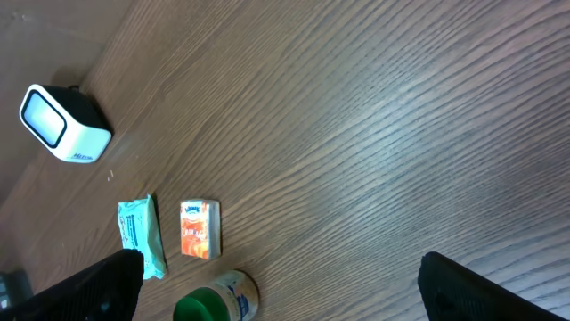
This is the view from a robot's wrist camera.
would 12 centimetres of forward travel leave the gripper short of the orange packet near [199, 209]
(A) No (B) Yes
B
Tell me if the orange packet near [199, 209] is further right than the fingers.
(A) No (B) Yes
A
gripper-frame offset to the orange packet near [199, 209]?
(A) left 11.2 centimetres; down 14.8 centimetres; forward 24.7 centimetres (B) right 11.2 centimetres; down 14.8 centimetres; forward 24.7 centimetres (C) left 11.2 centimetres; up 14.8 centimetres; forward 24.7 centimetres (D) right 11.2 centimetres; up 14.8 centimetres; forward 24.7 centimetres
A
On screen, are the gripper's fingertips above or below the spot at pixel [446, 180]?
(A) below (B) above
A
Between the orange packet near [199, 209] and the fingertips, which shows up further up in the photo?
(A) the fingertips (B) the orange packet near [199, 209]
B
